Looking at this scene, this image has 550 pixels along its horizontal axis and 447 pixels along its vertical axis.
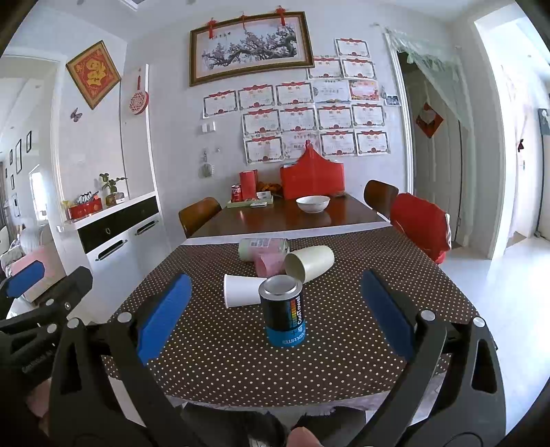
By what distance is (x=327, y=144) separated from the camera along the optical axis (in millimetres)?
1466

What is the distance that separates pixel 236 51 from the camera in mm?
1285

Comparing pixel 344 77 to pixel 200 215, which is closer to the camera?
pixel 200 215

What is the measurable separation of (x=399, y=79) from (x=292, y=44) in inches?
35.63

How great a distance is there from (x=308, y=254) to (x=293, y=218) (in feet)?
1.684

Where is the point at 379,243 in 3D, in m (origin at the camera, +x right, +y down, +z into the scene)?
(0.321, 0.101, 0.604)

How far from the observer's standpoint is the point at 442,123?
1.628 metres

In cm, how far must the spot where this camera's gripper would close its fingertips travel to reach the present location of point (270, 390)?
22.8

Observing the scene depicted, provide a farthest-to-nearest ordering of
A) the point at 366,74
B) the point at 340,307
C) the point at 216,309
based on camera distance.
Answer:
1. the point at 366,74
2. the point at 216,309
3. the point at 340,307

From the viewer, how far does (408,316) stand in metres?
0.065

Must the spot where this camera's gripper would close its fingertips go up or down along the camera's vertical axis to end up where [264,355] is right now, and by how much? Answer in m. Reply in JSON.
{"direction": "down", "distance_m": 0.192}

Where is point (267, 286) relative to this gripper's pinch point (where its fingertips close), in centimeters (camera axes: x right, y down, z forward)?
(-1.4, 7.3, 16.9)

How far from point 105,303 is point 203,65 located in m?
1.830

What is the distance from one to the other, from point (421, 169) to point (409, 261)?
2.270 metres

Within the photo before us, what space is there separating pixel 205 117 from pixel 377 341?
1.666 metres

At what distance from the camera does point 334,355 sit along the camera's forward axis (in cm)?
26.4

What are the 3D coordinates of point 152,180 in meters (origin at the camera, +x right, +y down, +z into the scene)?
(-1.052, -0.269, 1.570)

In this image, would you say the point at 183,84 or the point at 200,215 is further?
the point at 183,84

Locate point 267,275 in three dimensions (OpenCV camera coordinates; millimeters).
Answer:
(-21, 147, 478)

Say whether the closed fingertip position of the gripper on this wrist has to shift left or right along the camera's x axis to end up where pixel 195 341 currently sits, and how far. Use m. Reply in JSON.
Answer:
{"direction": "left", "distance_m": 0.149}

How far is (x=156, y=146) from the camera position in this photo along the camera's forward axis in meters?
1.526

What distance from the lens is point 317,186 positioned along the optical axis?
134.4 cm

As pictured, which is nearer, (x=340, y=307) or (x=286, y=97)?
(x=340, y=307)

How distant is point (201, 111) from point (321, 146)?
952 mm

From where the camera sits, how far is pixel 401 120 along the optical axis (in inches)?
53.83

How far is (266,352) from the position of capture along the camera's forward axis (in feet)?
0.944

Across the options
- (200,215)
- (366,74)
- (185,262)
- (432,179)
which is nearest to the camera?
(185,262)
